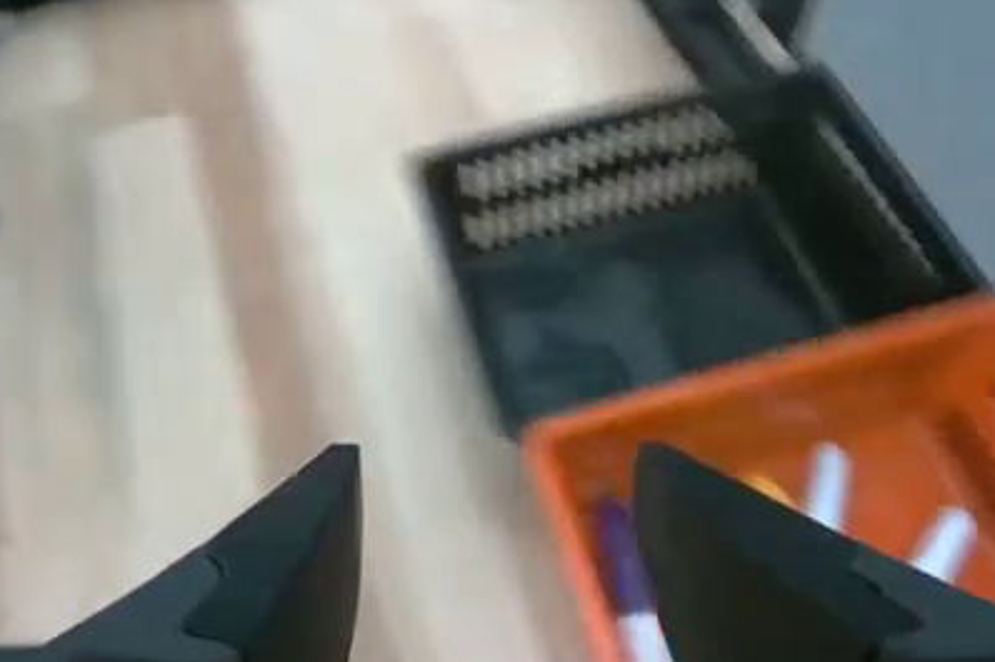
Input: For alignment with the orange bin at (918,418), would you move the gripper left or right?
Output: right
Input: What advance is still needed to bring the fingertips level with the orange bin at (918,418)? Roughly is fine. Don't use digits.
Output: one hundred forty-six millimetres
